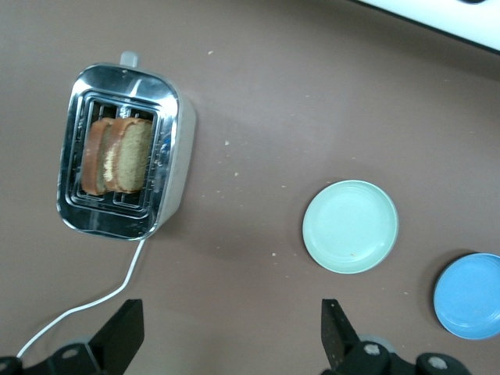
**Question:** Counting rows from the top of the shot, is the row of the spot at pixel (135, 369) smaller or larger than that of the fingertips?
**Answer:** larger

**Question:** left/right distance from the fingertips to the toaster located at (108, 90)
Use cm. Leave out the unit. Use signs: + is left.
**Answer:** +18.9

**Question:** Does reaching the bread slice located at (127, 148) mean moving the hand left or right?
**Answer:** left

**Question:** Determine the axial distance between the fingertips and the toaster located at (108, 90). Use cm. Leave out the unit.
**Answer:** 26.6

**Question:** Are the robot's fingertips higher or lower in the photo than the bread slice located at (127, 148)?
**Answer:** lower

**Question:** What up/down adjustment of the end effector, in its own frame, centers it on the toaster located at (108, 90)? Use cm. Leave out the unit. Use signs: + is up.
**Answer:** +17.8

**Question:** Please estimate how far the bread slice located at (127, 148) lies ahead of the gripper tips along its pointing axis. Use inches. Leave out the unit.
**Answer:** 9.9

